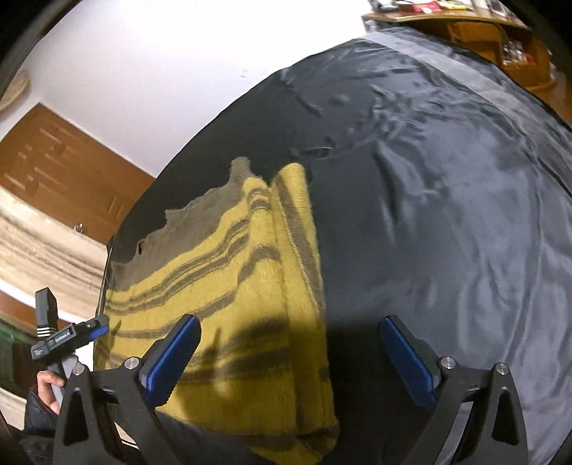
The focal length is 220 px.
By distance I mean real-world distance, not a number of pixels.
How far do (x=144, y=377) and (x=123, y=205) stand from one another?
1.783m

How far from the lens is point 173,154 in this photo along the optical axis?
1.533 meters

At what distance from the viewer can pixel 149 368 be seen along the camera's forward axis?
65mm

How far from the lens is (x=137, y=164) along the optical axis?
1474 millimetres

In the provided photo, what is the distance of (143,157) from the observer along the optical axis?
1444 millimetres

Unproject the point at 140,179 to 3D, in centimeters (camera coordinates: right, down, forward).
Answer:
(-125.9, -60.5, 149.4)

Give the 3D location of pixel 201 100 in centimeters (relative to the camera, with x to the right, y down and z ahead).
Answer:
(-64.5, -109.1, 124.5)

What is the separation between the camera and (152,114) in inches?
46.85

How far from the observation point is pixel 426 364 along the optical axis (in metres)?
0.067

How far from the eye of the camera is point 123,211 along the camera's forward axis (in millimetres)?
1304

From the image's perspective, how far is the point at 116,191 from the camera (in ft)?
4.163

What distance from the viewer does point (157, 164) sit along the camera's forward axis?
1.555 metres

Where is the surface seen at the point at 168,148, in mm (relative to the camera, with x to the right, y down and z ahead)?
(-990, -832, 1482)
